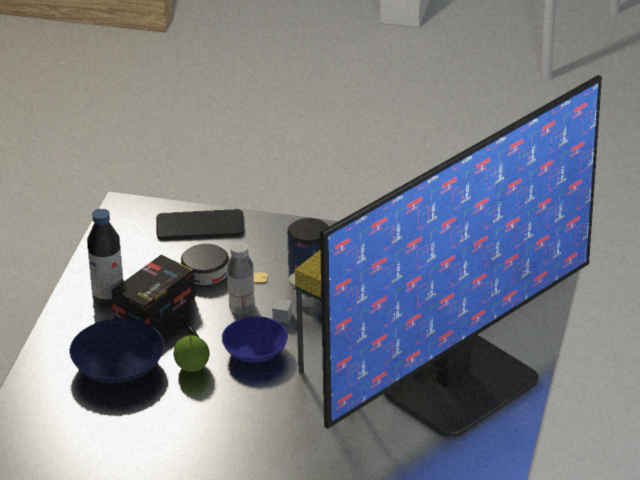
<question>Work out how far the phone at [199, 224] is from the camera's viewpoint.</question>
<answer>404 centimeters</answer>
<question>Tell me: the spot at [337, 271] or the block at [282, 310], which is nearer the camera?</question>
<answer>The spot at [337, 271]</answer>
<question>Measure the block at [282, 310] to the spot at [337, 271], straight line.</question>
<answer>52 centimeters</answer>
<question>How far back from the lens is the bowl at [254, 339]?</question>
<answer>378 centimeters</answer>
